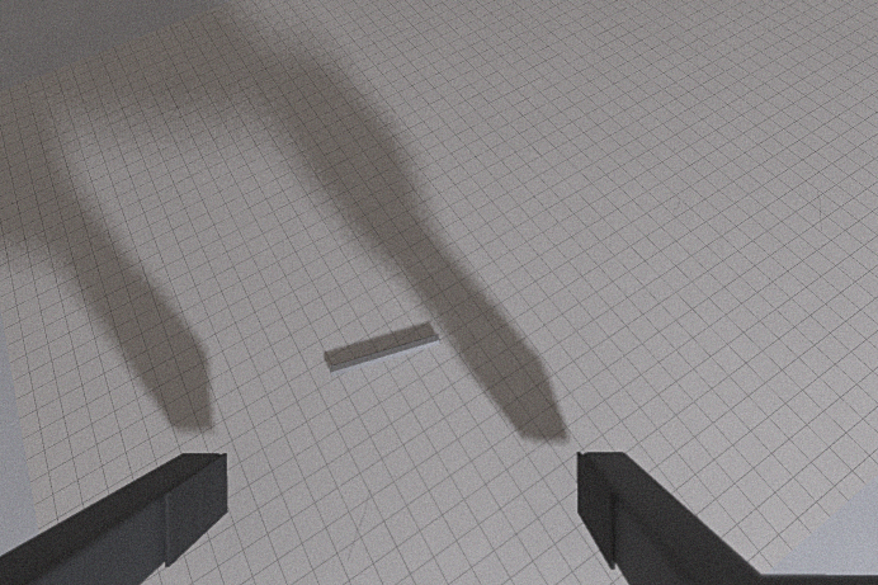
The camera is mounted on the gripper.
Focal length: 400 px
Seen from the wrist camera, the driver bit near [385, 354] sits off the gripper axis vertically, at 33mm up.
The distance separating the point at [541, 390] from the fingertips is 58mm.
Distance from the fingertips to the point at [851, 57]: 293mm.
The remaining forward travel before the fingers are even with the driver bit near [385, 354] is 30mm.
